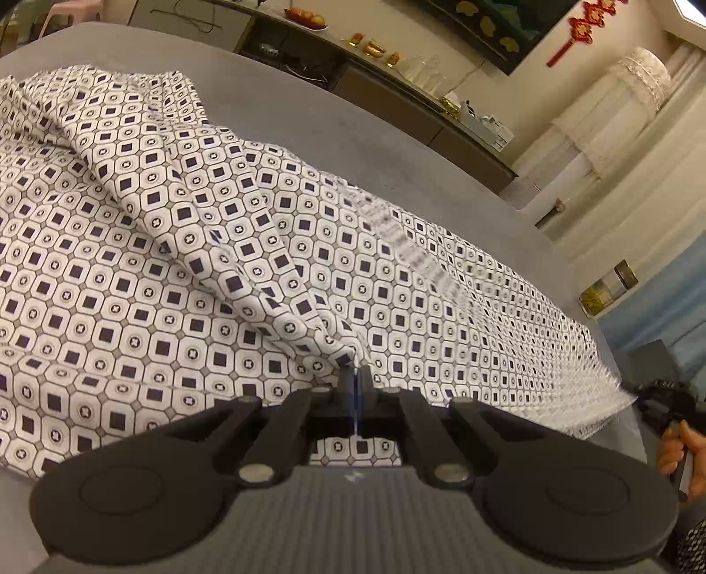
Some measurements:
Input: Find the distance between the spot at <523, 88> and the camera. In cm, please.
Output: 150.8 cm
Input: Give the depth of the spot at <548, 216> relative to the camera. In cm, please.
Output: 186.6 cm
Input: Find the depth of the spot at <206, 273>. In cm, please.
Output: 14.6 cm
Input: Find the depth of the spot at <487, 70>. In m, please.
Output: 1.445 m
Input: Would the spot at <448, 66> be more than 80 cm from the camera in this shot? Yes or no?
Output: yes
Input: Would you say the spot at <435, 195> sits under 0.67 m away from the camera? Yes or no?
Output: yes
